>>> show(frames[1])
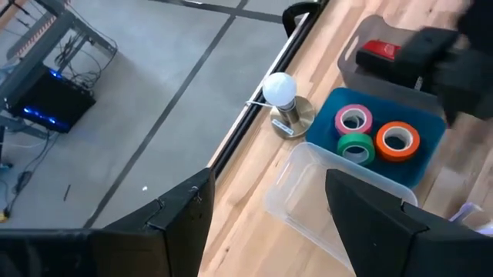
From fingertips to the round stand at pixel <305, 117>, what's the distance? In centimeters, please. 43.2 cm
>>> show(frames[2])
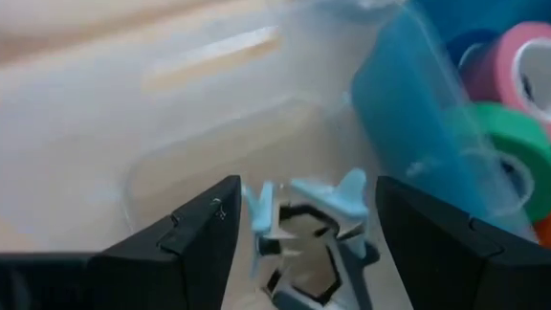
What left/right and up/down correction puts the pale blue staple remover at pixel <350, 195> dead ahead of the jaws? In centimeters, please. 1.8 cm right, then 0.8 cm down
